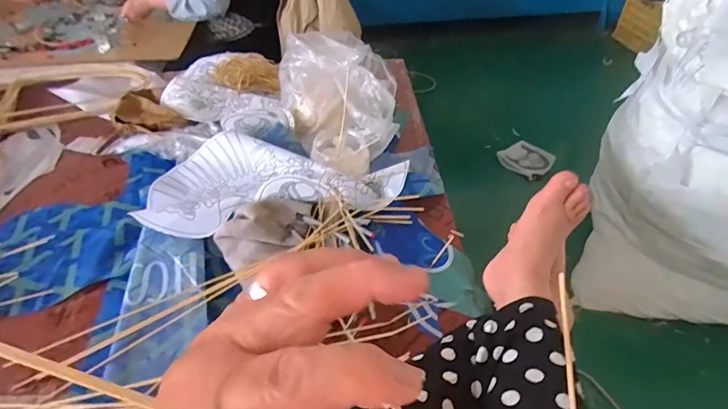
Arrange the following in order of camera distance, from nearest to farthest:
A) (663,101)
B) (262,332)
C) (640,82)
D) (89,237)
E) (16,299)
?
(262,332)
(16,299)
(89,237)
(663,101)
(640,82)

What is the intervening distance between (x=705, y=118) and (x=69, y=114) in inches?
59.01

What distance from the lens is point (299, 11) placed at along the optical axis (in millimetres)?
1443

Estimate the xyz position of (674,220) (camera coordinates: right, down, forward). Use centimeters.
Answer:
(81.8, 4.1, 115.9)

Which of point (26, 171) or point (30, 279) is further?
point (26, 171)

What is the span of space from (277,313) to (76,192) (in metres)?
0.91

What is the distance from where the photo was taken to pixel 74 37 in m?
1.50

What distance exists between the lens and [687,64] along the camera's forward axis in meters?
1.04

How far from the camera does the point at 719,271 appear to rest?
1.16 m

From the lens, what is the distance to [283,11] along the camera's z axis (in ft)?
4.79

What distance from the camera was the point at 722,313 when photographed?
4.065ft

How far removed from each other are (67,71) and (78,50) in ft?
0.96

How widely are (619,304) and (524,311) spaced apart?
100.7cm

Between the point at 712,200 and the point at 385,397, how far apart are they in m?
1.28

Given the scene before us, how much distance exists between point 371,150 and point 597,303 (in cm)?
96.0

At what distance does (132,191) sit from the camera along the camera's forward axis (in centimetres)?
86.8

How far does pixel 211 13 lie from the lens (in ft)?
4.76

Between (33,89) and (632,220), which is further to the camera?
(632,220)

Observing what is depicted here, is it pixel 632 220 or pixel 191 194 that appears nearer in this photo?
pixel 191 194

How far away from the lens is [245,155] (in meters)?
0.84

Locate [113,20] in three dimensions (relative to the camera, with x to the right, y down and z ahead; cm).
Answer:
(-90.2, -66.0, 158.1)

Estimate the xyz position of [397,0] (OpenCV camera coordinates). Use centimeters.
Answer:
(20.4, -123.7, 267.3)

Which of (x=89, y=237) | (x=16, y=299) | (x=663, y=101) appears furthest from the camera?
(x=663, y=101)
